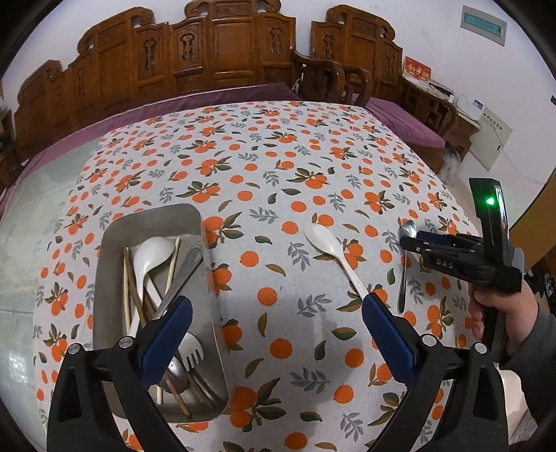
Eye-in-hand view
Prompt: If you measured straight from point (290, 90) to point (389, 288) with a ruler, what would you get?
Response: Roughly 1.061 m in a straight line.

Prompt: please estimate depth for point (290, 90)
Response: About 0.913 m.

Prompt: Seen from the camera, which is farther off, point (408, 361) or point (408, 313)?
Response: Point (408, 313) is more distant.

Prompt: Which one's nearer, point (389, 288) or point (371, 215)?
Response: Point (389, 288) is closest.

